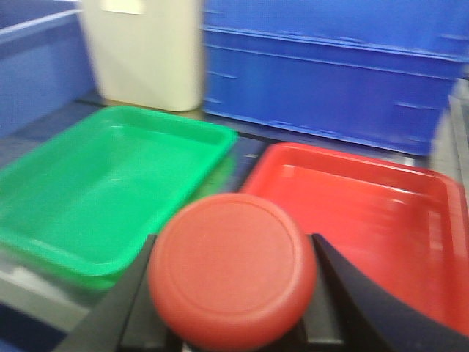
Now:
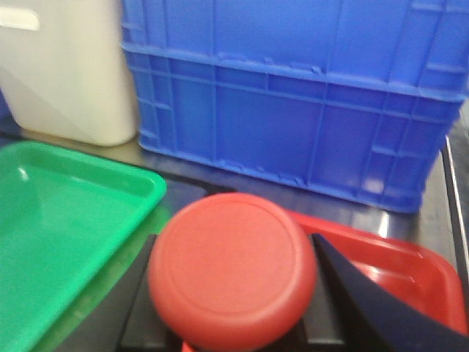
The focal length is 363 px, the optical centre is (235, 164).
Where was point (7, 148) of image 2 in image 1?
[106, 107]
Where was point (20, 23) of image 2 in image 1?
[124, 8]
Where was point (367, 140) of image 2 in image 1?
[394, 96]
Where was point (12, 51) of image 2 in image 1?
[112, 31]
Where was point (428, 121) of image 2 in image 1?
[441, 78]
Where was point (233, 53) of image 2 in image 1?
[291, 29]
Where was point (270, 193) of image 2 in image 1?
[314, 143]
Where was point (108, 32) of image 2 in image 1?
[191, 16]
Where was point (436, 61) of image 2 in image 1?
[447, 31]
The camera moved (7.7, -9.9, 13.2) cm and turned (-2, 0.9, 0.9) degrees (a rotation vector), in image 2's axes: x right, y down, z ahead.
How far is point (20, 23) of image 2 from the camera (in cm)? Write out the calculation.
Same point in image 1: (124, 8)
Lens distortion: small
With the camera's turn undone = (124, 8) rotated by (2, -0.9, -0.9) degrees = (113, -6)
Parallax in x = 113 - 20 = 93 px
Pixels from centre = 113 - 235 = -122 px
Depth = (focal length * move right - pixels from centre * move ahead) / parallax = (363 * 7.7 - (-122) * 13.2) / 93 = (2795.1 - (-1610.4)) / 93 = 4405.5 / 93 = 47.4 cm
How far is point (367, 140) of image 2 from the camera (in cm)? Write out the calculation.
Same point in image 1: (394, 96)
Lens distortion: small
With the camera's turn undone = (394, 96) rotated by (2, -0.9, -0.9) degrees = (387, 81)
Parallax in y = 81 - 140 = -59 px
Pixels from centre = 81 - 164 = -83 px
Depth = (focal length * move down - pixels from centre * move ahead) / parallax = (363 * (-9.9) - (-83) * 13.2) / (-59) = (-3593.7 - (-1095.6)) / (-59) = -2498.1 / (-59) = 42.3 cm
